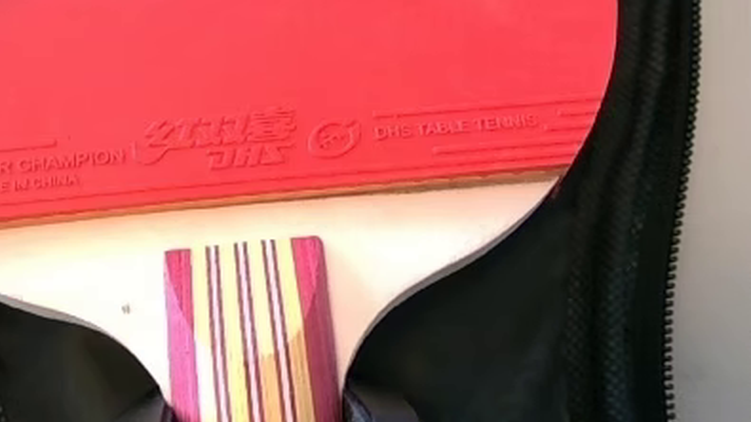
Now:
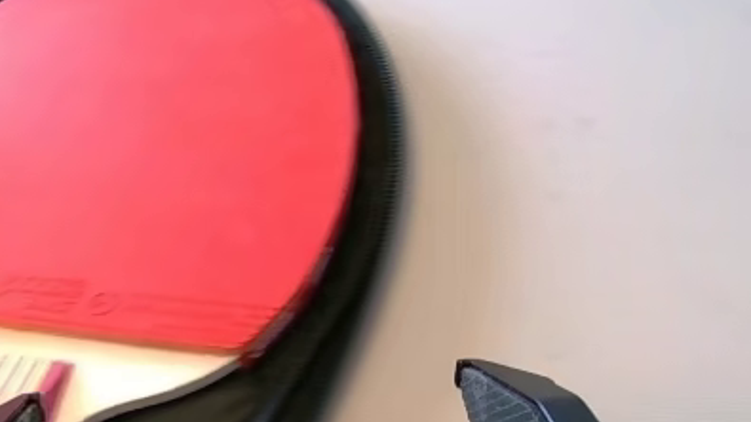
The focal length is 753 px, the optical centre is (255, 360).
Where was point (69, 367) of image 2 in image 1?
[320, 244]
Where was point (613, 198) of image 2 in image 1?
out of view
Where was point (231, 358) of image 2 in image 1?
[555, 179]
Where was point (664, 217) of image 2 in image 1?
out of view
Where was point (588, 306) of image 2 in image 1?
out of view
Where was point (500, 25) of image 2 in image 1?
out of view
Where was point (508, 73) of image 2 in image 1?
out of view
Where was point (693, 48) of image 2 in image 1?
out of view
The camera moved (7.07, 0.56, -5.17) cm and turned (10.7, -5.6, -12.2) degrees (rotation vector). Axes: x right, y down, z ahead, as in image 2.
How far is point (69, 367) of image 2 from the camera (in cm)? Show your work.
Same point in image 1: (320, 244)
Lens distortion: small
Corrected for the turn = (320, 244) rotated by (-10.7, 5.6, 12.2) degrees = (402, 408)
Parallax in x = 402 - 69 = 333 px
Pixels from centre = 402 - 255 = 147 px
Depth = (focal length × move right - pixels from centre × move ahead) / parallax = (753 × 7.07 - 147 × (-5.17)) / 333 = (5323.71 - (-759.99)) / 333 = 6083.7 / 333 = 18.3 cm
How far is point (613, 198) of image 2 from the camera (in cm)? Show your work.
Same point in image 1: out of view, so can't triangulate
Depth by eye ≈ 18.1 cm
